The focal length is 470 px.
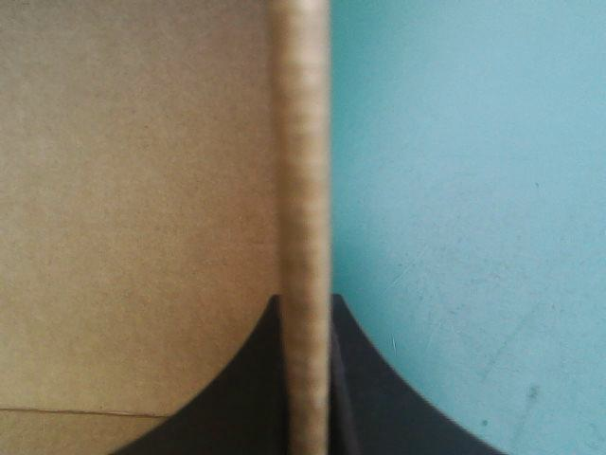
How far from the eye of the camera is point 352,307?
1.137 ft

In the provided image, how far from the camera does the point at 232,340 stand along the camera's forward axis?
17.7 centimetres

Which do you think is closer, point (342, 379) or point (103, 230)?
point (342, 379)

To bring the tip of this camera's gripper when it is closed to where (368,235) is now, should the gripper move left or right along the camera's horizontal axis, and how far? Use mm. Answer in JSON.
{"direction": "right", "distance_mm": 50}

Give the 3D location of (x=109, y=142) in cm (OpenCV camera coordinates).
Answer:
(-6.8, -2.2, 16.5)

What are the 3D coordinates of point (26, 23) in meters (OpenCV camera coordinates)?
(-0.092, -0.061, 0.158)

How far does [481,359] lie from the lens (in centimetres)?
32.4

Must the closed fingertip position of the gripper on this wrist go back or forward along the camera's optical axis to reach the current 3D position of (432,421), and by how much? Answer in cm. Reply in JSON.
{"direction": "back", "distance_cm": 5.4}

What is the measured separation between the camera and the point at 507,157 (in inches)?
14.13

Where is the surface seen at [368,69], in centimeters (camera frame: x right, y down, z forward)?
(5.7, -11.5, 39.8)

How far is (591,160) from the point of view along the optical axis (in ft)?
1.144

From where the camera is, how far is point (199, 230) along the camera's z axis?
6.71 inches

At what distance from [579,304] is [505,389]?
0.253 feet

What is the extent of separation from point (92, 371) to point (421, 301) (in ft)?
0.756

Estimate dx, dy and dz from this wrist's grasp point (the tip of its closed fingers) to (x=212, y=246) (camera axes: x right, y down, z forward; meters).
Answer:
(-0.034, -0.017, 0.049)

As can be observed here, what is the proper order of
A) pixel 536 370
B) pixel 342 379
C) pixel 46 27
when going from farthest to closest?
pixel 536 370
pixel 46 27
pixel 342 379

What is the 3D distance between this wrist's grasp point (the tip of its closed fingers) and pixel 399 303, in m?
0.234

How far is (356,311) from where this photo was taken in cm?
34.6

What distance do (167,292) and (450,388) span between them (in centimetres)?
23.1

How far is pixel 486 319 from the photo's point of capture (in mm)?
331

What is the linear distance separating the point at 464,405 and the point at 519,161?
0.181 meters

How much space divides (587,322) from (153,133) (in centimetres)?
30.9

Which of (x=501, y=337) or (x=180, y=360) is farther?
(x=501, y=337)

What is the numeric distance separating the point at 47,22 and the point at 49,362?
0.411 ft

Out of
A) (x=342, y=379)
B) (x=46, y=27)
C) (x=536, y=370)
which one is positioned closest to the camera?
(x=342, y=379)

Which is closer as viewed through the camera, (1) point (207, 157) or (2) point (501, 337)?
(1) point (207, 157)

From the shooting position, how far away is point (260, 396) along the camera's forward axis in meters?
0.075
